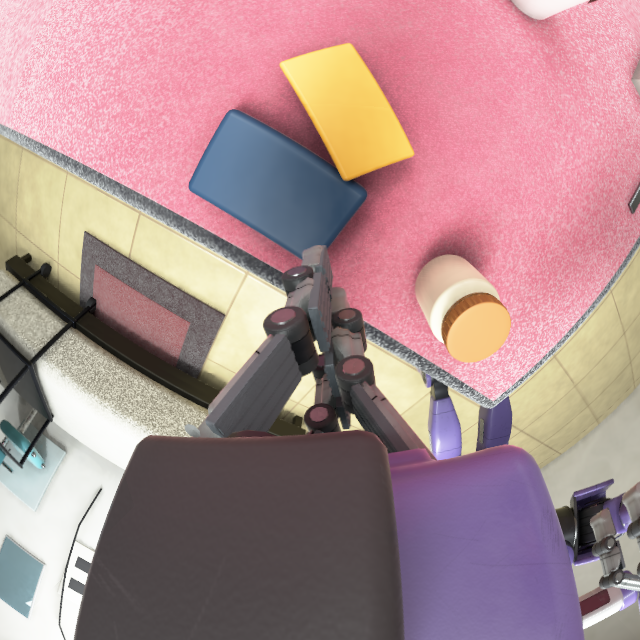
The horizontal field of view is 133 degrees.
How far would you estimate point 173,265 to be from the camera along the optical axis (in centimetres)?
114.7

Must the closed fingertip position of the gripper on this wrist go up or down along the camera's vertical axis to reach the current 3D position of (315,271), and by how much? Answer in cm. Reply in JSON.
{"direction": "up", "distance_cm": 2.0}

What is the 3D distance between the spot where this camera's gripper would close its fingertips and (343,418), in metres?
0.057

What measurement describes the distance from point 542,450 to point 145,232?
3.744 m

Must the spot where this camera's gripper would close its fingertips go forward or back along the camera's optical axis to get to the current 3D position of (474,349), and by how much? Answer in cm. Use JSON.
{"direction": "forward", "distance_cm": 6.3}

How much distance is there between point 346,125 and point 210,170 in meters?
0.124

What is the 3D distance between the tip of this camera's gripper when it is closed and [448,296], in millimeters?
126

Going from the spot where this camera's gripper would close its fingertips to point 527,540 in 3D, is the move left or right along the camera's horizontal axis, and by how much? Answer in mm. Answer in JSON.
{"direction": "right", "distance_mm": 22}

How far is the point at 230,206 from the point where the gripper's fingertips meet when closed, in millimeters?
153

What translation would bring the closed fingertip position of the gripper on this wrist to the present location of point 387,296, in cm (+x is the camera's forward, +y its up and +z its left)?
(15.2, 2.5, -7.0)

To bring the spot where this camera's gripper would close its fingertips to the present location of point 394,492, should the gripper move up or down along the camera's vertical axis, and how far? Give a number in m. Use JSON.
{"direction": "down", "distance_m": 0.028}

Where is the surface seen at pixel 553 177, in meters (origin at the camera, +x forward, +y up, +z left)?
(0.205, 0.164, -0.269)

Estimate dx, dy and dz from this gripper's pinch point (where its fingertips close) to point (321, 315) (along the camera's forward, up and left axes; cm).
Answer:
(-5.9, 0.0, 0.7)

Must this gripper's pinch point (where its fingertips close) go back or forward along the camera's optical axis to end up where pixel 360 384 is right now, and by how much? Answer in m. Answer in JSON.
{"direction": "back", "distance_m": 0.057}

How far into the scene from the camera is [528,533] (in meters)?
0.022

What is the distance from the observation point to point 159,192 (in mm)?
249

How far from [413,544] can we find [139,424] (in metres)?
1.377

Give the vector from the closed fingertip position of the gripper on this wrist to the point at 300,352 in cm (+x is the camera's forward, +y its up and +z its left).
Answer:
(-6.4, -1.3, 1.4)

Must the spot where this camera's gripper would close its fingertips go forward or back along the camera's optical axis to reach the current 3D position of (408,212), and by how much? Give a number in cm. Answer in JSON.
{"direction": "forward", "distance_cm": 9.9}

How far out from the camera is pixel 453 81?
0.172m
